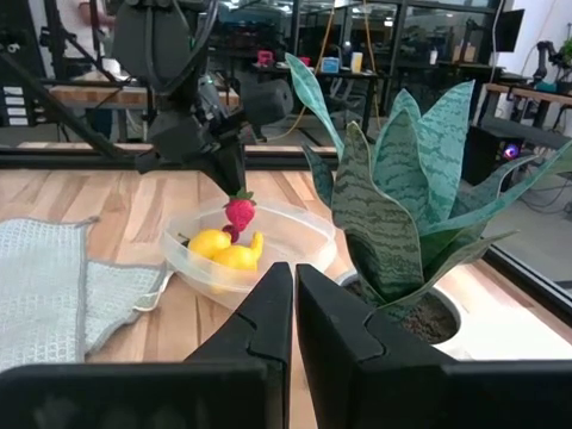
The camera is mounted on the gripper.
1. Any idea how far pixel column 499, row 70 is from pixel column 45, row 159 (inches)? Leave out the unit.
157.3
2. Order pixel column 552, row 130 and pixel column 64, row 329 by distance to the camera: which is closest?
pixel column 64, row 329
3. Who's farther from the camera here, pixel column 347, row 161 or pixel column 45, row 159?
pixel column 45, row 159
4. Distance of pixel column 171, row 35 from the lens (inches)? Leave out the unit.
12.1
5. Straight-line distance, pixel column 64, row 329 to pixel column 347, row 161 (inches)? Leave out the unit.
10.7
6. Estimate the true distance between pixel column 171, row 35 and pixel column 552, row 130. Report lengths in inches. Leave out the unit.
156.7
